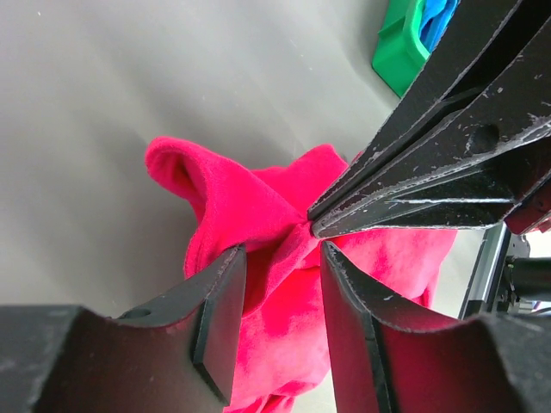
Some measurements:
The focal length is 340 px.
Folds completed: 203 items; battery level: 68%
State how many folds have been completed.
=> 203 items have been folded.
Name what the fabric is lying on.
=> A smooth grey surface.
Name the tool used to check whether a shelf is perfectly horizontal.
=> A spirit level.
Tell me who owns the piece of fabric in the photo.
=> Can't tell from the photo.
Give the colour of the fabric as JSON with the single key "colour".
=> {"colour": "pinkish red"}
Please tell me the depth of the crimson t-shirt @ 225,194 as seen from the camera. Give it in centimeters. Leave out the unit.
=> 14.2
